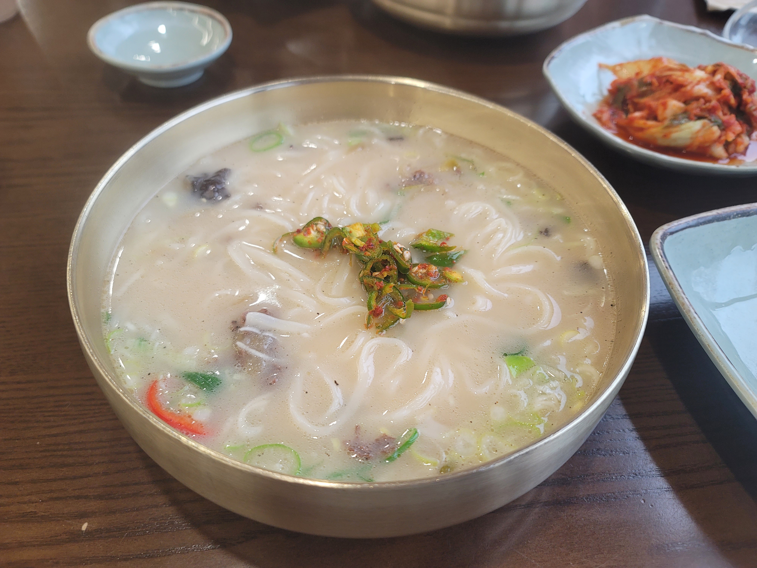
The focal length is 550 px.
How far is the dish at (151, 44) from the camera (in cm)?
38.6
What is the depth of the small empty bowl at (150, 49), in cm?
38.6
